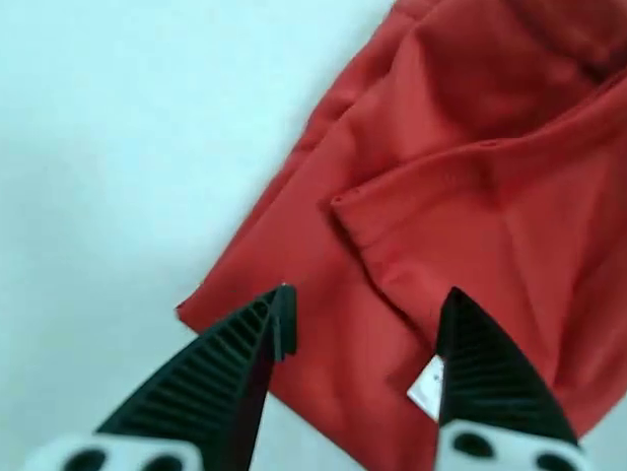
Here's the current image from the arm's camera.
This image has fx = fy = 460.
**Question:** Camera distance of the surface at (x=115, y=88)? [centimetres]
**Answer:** approximately 19.5 cm

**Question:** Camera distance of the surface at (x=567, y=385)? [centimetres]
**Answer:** approximately 17.0 cm

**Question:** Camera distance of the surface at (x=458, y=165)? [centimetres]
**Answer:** approximately 16.6 cm

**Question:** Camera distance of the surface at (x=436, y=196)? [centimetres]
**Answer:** approximately 17.2 cm

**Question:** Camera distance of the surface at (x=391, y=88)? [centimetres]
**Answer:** approximately 16.2 cm

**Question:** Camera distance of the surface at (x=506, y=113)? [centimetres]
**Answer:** approximately 16.7 cm

